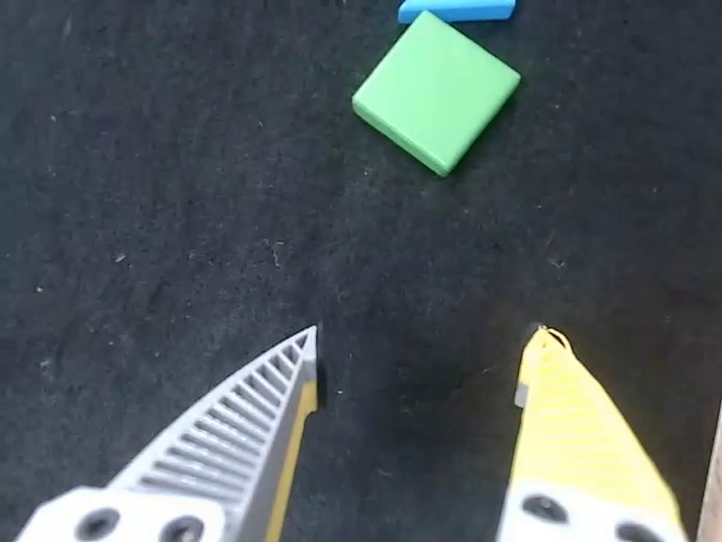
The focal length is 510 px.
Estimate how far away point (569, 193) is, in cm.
15.0
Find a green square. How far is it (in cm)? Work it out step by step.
Position in the image: (437, 92)
Opposite edges: (396, 143), (472, 42)
Apparent span = sqrt((472 - 396)^2 + (143 - 42)^2) = 126 px
True span ≈ 3.7 cm
Distance = focal length * true span / apparent span = 510 * 3.7 / 126 = 15.0 cm
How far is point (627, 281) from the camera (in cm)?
14.5
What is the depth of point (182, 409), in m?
0.153
